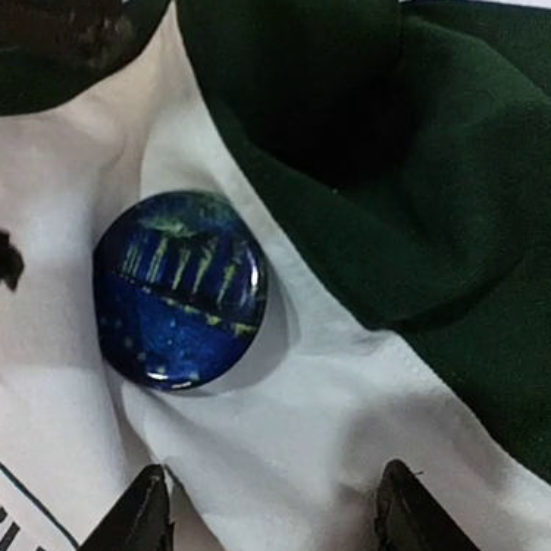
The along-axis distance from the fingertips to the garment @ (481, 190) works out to 3 centimetres.
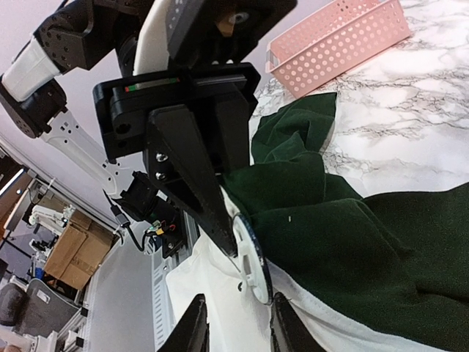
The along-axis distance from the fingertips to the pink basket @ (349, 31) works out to 35 centimetres.
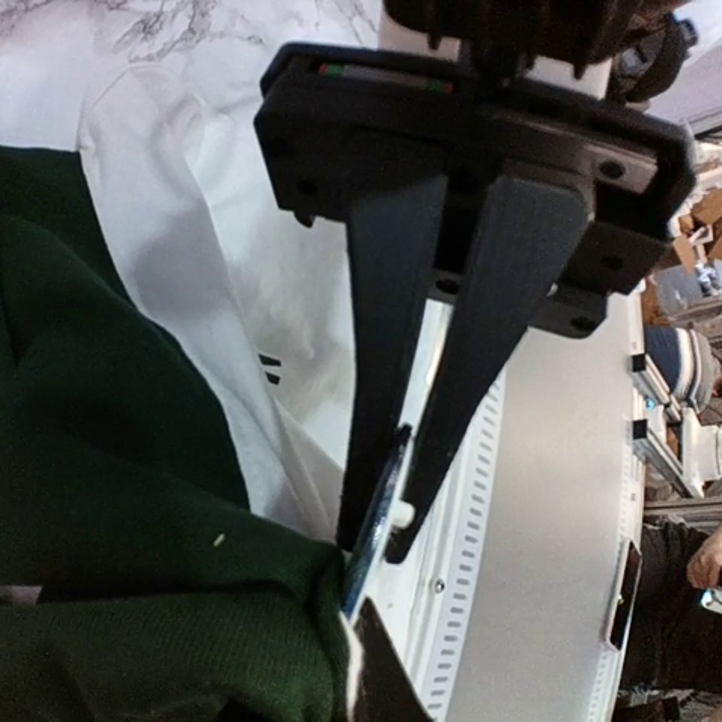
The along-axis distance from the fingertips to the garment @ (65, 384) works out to 6 centimetres.
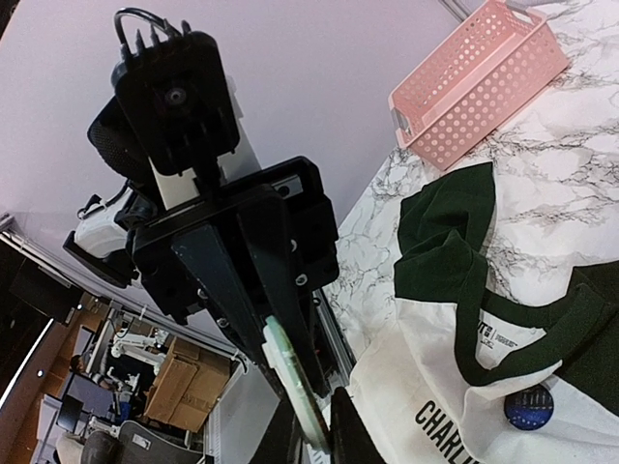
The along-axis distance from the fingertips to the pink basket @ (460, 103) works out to 37 centimetres.
